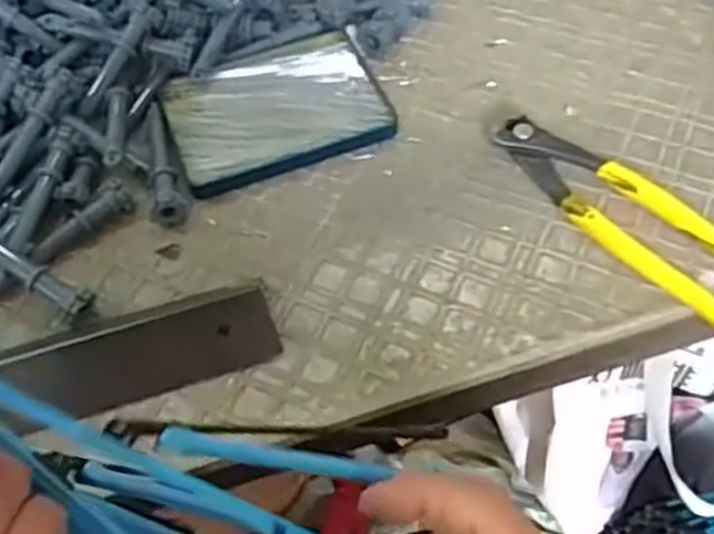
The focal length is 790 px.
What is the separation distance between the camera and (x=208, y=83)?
1.614 feet

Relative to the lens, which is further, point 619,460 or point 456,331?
point 619,460

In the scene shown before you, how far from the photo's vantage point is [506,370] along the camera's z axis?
37.9 centimetres

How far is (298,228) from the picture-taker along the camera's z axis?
43.2 cm

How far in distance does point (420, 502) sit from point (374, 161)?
246 millimetres

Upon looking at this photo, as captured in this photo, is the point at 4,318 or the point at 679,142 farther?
the point at 679,142

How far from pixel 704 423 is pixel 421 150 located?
489 millimetres

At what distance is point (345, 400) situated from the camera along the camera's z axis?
1.220 ft

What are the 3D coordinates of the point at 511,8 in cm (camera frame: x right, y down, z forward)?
(10.3, -17.4, 52.8)

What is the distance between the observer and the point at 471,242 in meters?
0.421

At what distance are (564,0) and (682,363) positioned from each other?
0.350 metres

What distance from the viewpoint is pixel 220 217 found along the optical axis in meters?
0.439

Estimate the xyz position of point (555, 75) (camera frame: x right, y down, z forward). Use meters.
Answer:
(0.122, -0.119, 0.489)

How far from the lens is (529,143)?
44.1 centimetres

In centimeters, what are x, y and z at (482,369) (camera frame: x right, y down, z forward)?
(5.9, 4.8, 37.8)

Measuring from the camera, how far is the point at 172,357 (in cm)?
37.7

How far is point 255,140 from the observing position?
18.43 inches

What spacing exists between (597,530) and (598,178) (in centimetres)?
50.9

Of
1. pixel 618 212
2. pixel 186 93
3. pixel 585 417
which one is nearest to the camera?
pixel 618 212

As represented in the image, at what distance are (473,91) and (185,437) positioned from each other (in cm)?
31.3

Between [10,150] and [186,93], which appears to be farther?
[186,93]

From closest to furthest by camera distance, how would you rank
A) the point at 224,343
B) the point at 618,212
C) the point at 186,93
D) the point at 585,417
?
the point at 224,343 < the point at 618,212 < the point at 186,93 < the point at 585,417

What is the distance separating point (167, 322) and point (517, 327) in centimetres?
16.8
